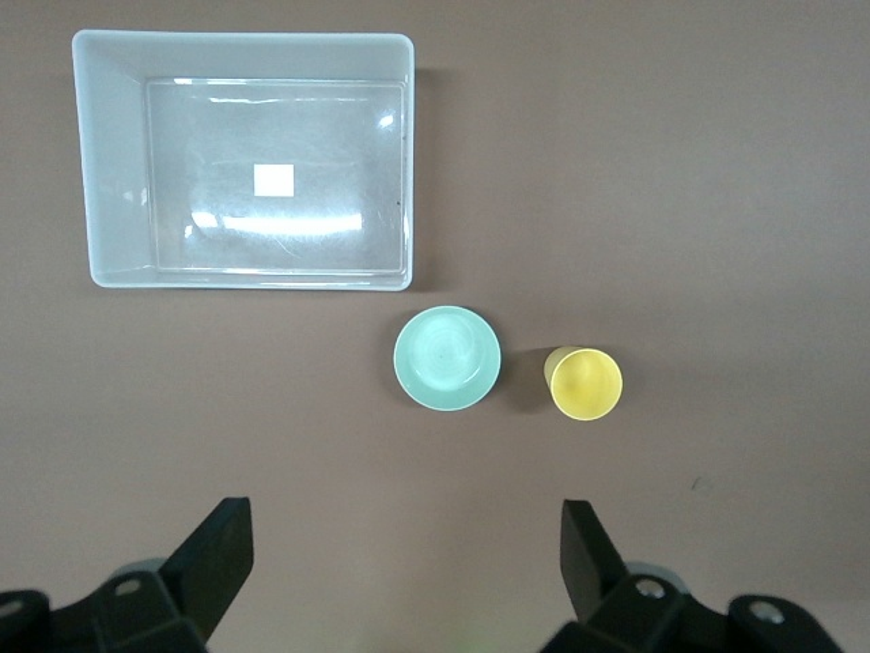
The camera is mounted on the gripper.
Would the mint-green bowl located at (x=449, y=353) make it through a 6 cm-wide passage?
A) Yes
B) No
B)
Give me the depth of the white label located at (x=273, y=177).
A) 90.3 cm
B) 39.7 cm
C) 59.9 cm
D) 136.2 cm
C)
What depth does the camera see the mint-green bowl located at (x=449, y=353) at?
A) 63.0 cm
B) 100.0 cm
A)
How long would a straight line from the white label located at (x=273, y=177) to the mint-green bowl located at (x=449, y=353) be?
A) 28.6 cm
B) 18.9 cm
A)
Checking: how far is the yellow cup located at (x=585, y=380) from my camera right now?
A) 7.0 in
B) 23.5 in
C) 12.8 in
B)
